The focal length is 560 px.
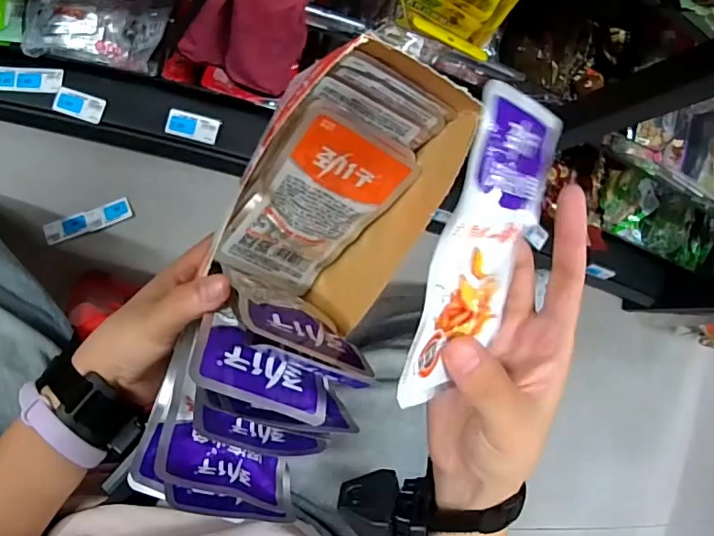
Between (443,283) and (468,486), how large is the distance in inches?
5.05

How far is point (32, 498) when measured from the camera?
26.7cm

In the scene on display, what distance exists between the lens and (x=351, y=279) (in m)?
0.351

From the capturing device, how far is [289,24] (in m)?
0.483

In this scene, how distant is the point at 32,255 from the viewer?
0.843 metres

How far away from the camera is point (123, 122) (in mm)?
795

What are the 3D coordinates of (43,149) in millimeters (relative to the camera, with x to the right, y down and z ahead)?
(-556, -220, 882)

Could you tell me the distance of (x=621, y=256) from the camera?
1.140m

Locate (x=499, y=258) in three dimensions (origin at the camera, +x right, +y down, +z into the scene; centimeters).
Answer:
(6.1, -0.4, 23.2)

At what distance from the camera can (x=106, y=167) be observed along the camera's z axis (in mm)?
919

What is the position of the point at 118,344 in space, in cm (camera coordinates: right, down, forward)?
(-13.2, 4.3, 29.0)

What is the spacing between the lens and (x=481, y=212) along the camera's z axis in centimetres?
20.7

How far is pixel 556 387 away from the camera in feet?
0.852
